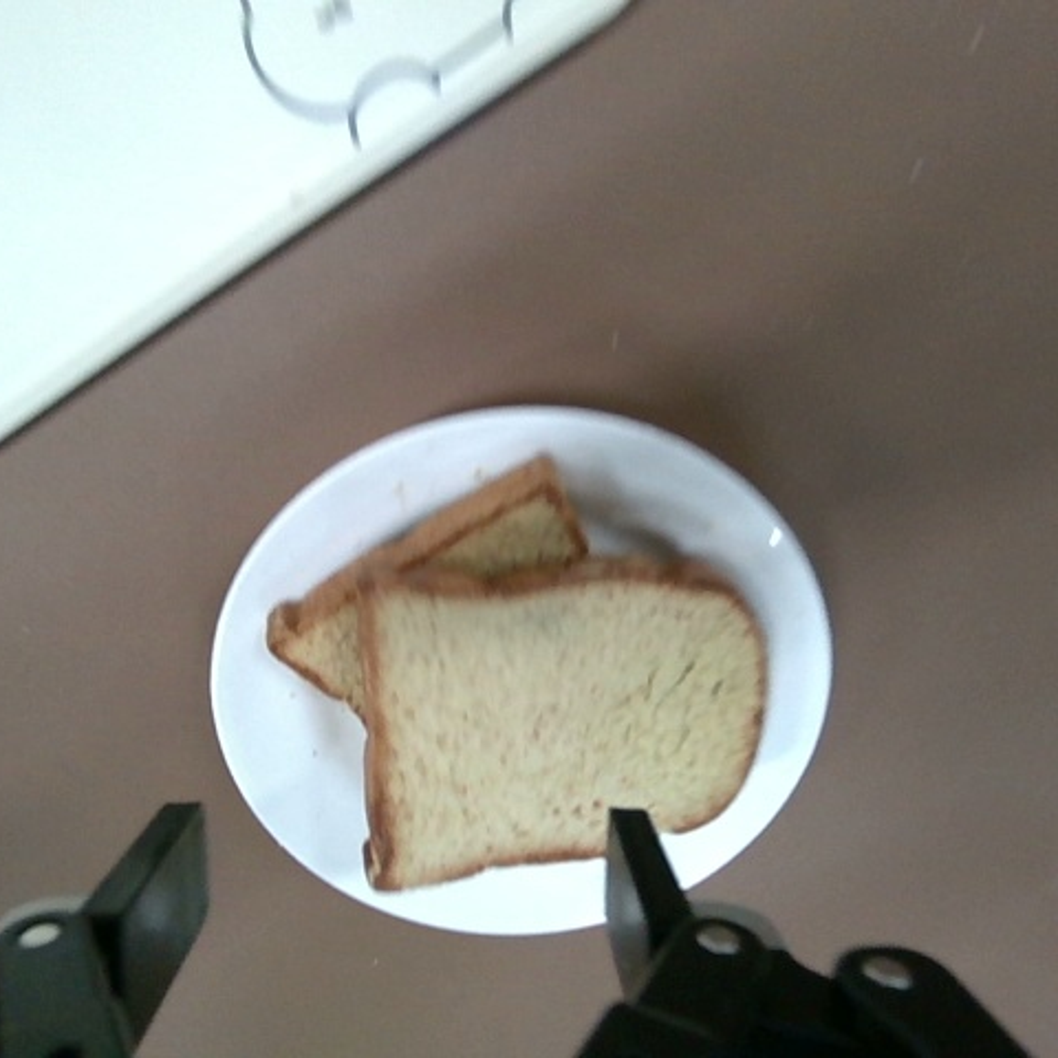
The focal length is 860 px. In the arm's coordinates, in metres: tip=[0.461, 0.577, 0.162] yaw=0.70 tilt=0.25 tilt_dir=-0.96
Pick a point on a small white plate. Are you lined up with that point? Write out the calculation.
Small white plate: pixel (300, 748)
Going straight down, the gripper lands at: (439, 574)
Gap right in the picture: about -0.058 m
Gap up in the picture: about -0.084 m
Picture right, in the arm's axes = (cos(yaw), sin(yaw)) = (cos(0.70), sin(0.70)) = (0.765, 0.644)
Picture up, in the arm's axes = (-sin(yaw), cos(yaw)) = (-0.644, 0.765)
Move = gap right * picture right + gap up * picture up = -0.058 * (0.765, 0.644) + (-0.084) * (-0.644, 0.765) = (0.010, -0.102) m
Target = tip + move = (0.461, 0.577) + (0.010, -0.102) = (0.471, 0.475) m
Distance to move = sqrt(0.010^2 + (-0.102)^2) = 0.102 m
Lined up (within 0.02 m)? 0.102 >= 0.02, so no
